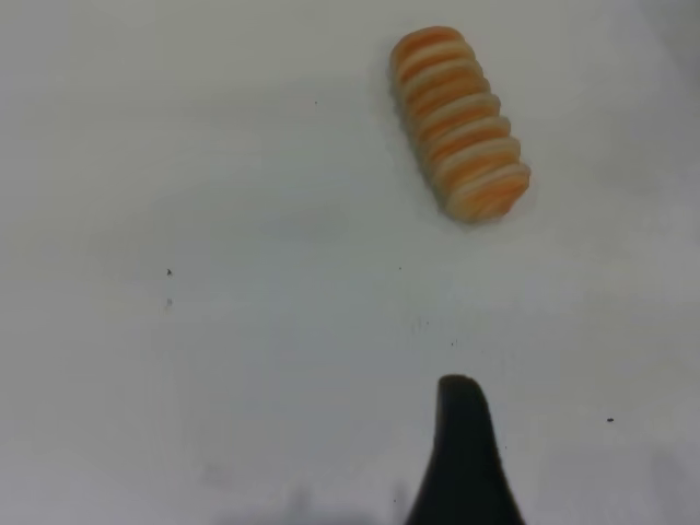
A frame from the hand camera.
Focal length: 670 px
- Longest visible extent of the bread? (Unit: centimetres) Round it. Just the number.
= 15
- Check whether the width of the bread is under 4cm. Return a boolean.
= false
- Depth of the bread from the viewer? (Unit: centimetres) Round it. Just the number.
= 45
